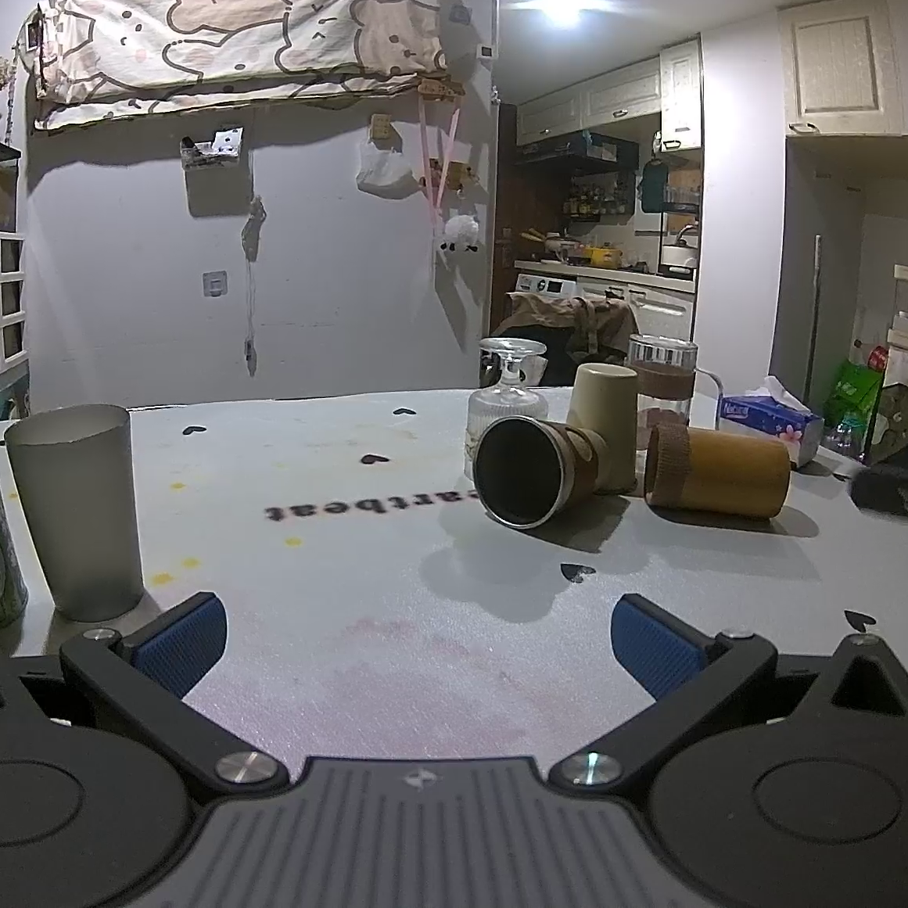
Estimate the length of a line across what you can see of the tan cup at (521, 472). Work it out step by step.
Real size: about 10.4 cm
Endpoints: (473, 464), (599, 487)
Size in the image = sqrt((599 - 473)^2 + (487 - 464)^2) = 128 px
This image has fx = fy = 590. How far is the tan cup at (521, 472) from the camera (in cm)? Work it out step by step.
Depth = focal length * real size / size in the image = 590 * 10.4 / 128 = 47.9 cm
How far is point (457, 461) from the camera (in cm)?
57.3
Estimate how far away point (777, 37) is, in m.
1.30
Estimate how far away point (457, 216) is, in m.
1.32
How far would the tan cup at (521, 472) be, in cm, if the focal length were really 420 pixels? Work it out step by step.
Depth = focal length * real size / size in the image = 420 * 10.4 / 128 = 34.1 cm
